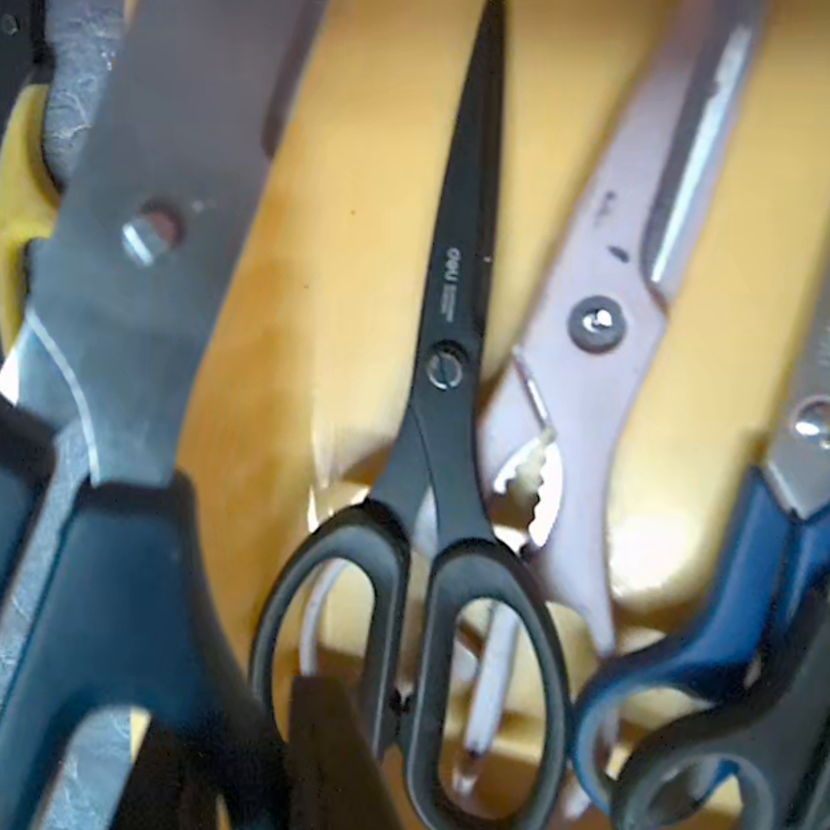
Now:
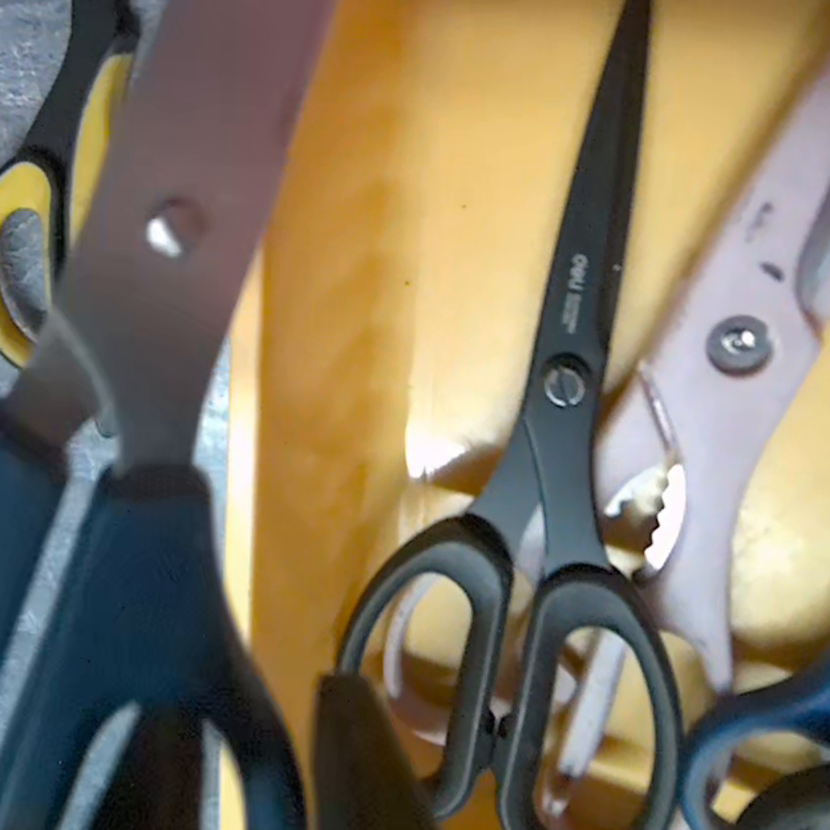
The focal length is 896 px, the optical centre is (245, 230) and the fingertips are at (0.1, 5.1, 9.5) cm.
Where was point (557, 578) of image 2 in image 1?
[448, 553]
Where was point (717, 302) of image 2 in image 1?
[575, 285]
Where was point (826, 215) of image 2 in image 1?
[661, 201]
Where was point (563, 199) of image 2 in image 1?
[437, 200]
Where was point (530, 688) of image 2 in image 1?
[429, 662]
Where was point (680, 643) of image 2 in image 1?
[566, 613]
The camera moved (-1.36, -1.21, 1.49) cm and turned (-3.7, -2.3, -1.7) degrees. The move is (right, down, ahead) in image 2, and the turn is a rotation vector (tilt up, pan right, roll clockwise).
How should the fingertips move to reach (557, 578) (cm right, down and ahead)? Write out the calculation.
Match in image 1: (448, 553)
Lens distortion: small
With the camera's turn undone = (448, 553) rotated by (3.7, 2.3, 1.7) degrees = (473, 498)
Shift in x = 473 - 557 = -84 px
Pixels from centre = 473 - 245 = 228 px
Depth = (focal length · move right - pixels from centre · move ahead) / shift = (896 · (-1.36) - 228 · 1.49) / (-84) = (-1218.56 - 339.72) / (-84) = -1558.28 / (-84) = 18.6 cm
Right of the camera ≈ 6.5 cm
Down from the camera ≈ 6.7 cm
From the fingertips = (right, down, depth) - fingertips = (6.5, 6.7, 18.6) - (0.1, 5.1, 9.5) = (6.4, 1.6, 9.1) cm
Between the fingers? no
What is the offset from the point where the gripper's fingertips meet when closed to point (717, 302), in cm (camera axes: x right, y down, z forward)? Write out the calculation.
Match in image 1: (575, 285)
Lens distortion: small
With the camera's turn undone = (575, 285) rotated by (3.7, 2.3, 1.7) degrees = (615, 238)
Shift in x = 615 - 717 = -102 px
Pixels from centre = 615 - 245 = 370 px
Depth = (focal length · move right - pixels from centre · move ahead) / shift = (896 · (-1.36) - 370 · 1.49) / (-102) = (-1218.56 - 551.3) / (-102) = -1769.86 / (-102) = 17.4 cm
Right of the camera = (x - centre x) · depth / focal length = (717 - 245) · 17.4 / 896 = 9.2 cm
Down from the camera = (y - centre y) · depth / focal length = (302 - 230) · 17.4 / 896 = 1.4 cm
From the fingertips = (right, down, depth) - fingertips = (9.2, 1.4, 17.4) - (0.1, 5.1, 9.5) = (9.1, -3.7, 7.9) cm
Between the fingers? no
